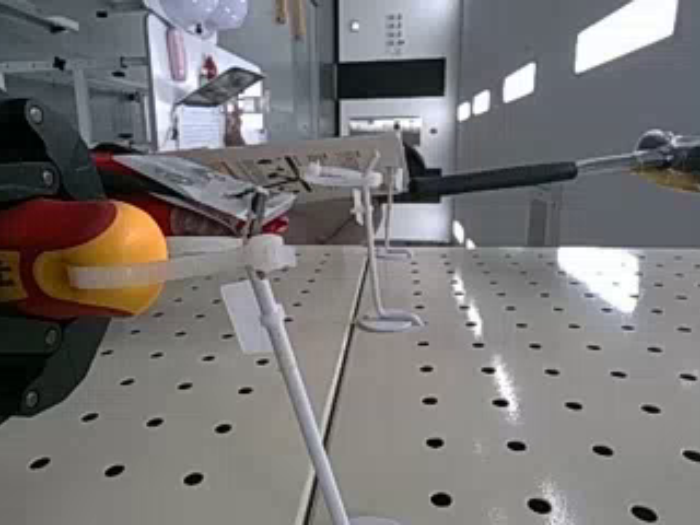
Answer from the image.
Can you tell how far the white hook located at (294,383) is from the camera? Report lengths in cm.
11 centimeters.
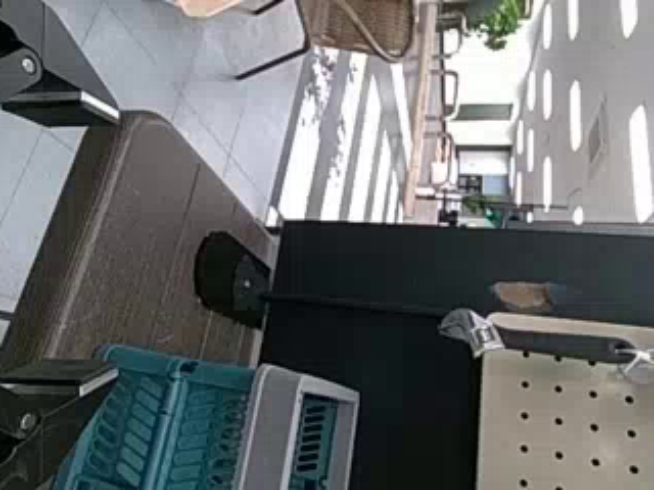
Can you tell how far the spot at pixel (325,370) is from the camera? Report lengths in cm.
47 centimeters.
